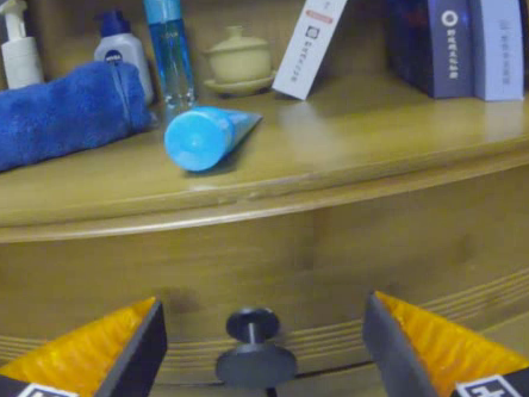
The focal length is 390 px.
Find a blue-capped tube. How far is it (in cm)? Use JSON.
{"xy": [207, 136], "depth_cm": 18.3}
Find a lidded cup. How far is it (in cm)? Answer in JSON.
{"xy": [239, 59], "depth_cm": 39.0}
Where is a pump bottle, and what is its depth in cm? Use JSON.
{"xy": [18, 48], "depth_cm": 37.2}
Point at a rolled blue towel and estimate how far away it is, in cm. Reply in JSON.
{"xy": [43, 118], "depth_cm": 25.1}
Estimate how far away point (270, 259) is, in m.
0.17
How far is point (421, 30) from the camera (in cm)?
29.6
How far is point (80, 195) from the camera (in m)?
0.18
